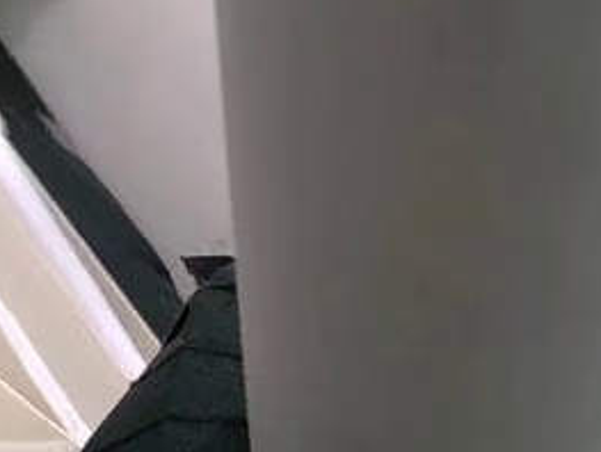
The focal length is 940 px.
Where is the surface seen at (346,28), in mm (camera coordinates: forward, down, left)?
(47, -10, -2)

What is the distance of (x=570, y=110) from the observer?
0.149 feet

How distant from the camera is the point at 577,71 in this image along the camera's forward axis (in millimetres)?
45

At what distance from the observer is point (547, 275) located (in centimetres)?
4.9

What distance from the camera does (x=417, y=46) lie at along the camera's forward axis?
0.046 meters

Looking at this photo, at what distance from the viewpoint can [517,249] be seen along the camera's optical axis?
4.9 cm

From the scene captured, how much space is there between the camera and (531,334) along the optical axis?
0.051 meters

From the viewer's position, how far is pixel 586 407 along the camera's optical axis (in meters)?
0.053

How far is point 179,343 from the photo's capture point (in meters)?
0.082

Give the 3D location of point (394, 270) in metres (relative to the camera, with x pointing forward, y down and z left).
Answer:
(0.051, 0.002, -0.005)

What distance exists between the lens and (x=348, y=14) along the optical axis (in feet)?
0.154
